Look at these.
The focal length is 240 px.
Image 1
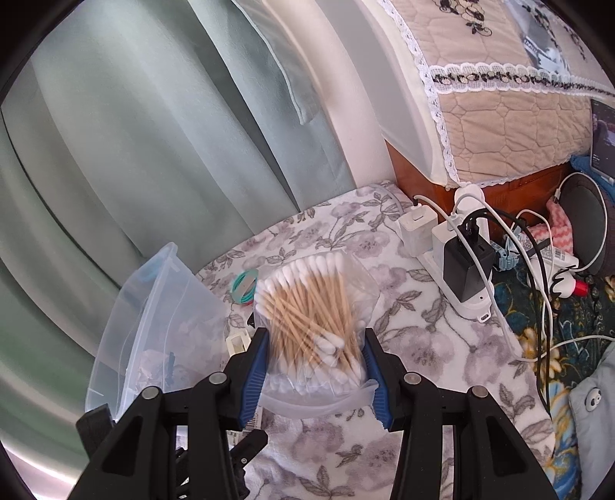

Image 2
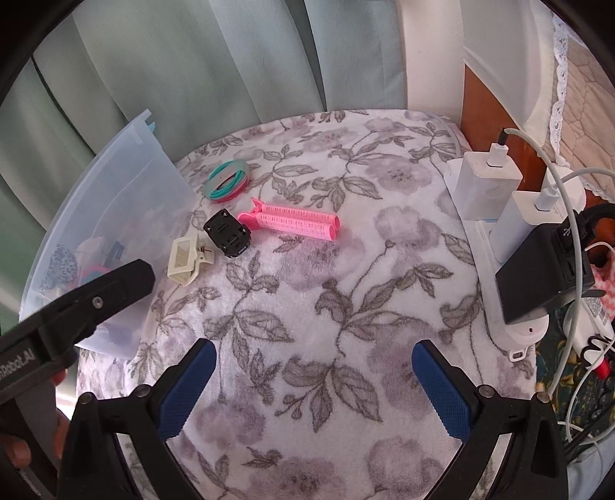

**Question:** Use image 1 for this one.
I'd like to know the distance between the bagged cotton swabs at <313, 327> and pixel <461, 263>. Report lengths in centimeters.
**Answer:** Roughly 15.5 centimeters

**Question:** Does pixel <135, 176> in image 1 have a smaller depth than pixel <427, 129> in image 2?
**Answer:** No

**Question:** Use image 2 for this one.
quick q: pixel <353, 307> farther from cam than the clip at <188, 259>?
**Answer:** No

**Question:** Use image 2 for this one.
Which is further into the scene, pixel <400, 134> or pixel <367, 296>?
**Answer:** Pixel <400, 134>

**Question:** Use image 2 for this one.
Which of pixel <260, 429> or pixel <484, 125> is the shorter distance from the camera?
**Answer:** Pixel <260, 429>

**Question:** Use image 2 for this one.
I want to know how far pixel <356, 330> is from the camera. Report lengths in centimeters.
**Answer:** Roughly 16.9 centimeters

